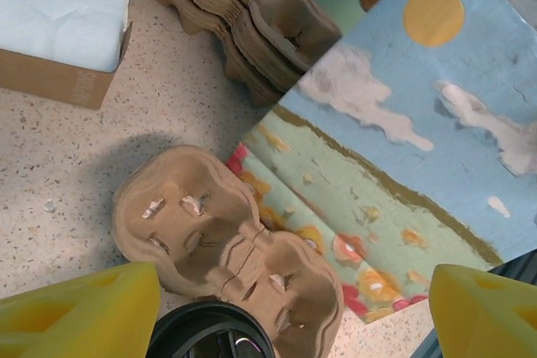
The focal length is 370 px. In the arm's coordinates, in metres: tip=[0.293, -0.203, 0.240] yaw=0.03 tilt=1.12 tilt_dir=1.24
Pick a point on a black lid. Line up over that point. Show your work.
Black lid: at (206, 336)
Where the gripper would land: (103, 328)
Error right in the image: about 0.034 m
Error up in the image: about -0.007 m
Image right, in the arm's axes = (cos(yaw), sin(yaw)) = (cos(0.03), sin(0.03)) = (1.000, 0.030)
Image up, in the arm's axes = (-sin(yaw), cos(yaw)) = (-0.030, 1.000)
Move = error right * image right + error up * image up = 0.034 * (1.000, 0.030) + (-0.007) * (-0.030, 1.000) = (0.034, -0.006) m
Target = tip + move = (0.293, -0.203) + (0.034, -0.006) = (0.327, -0.209) m
Distance to move = sqrt(0.034^2 + (-0.006)^2) = 0.035 m
Lined up before moving (within 0.02 m)? 0.035 >= 0.02, so no
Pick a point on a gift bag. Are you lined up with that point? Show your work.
Gift bag: at (413, 154)
Where the gripper would land: (103, 328)
Error right in the image: about 0.142 m
Error up in the image: about 0.108 m
Image right, in the arm's axes = (cos(yaw), sin(yaw)) = (cos(0.03), sin(0.03)) = (1.000, 0.030)
Image up, in the arm's axes = (-sin(yaw), cos(yaw)) = (-0.030, 1.000)
Move = error right * image right + error up * image up = 0.142 * (1.000, 0.030) + 0.108 * (-0.030, 1.000) = (0.139, 0.112) m
Target = tip + move = (0.293, -0.203) + (0.139, 0.112) = (0.432, -0.091) m
Distance to move = sqrt(0.139^2 + 0.112^2) = 0.179 m
Lined up (within 0.02 m)? 0.179 >= 0.02, so no
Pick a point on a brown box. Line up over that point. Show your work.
Brown box: at (16, 72)
Where the gripper would land: (103, 328)
Error right in the image: about -0.103 m
Error up in the image: about 0.156 m
Image right, in the arm's axes = (cos(yaw), sin(yaw)) = (cos(0.03), sin(0.03)) = (1.000, 0.030)
Image up, in the arm's axes = (-sin(yaw), cos(yaw)) = (-0.030, 1.000)
Move = error right * image right + error up * image up = -0.103 * (1.000, 0.030) + 0.156 * (-0.030, 1.000) = (-0.108, 0.153) m
Target = tip + move = (0.293, -0.203) + (-0.108, 0.153) = (0.185, -0.050) m
Distance to move = sqrt((-0.108)^2 + 0.153^2) = 0.187 m
Lined up before moving (within 0.02 m)? 0.187 >= 0.02, so no
